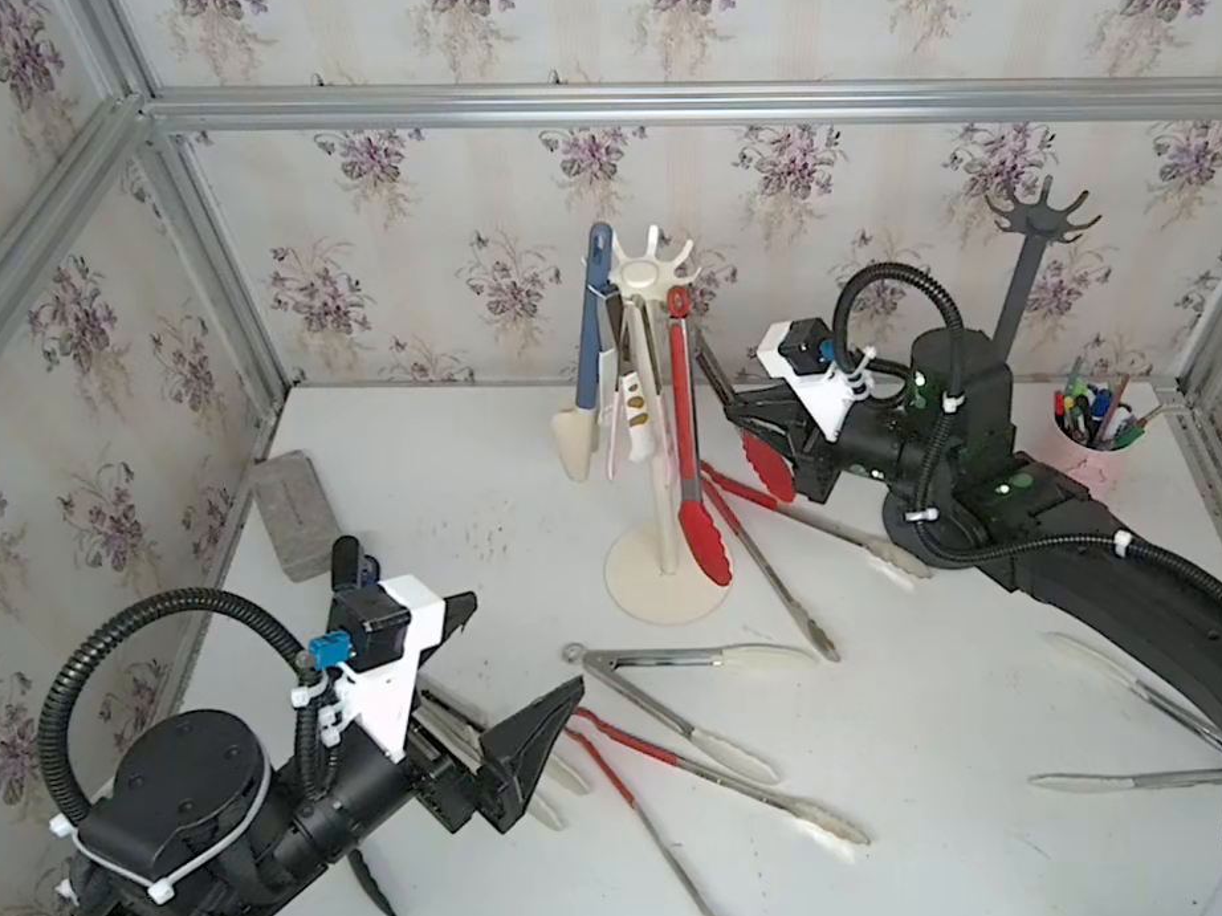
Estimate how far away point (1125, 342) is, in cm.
125.1
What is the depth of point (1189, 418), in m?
1.254
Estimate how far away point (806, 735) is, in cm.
93.7
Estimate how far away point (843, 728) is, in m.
0.938
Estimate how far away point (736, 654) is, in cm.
96.5
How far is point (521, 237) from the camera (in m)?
1.121
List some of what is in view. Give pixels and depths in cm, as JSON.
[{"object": "blue handled cream tongs", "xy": [570, 435], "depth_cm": 86.7}, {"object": "black tipped steel tongs", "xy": [361, 864], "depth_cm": 82.6}, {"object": "grey stone block", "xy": [302, 526], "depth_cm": 105.1}]
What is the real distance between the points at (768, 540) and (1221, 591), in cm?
59.0
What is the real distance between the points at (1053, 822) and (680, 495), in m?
0.468
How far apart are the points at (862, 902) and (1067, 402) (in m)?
0.554
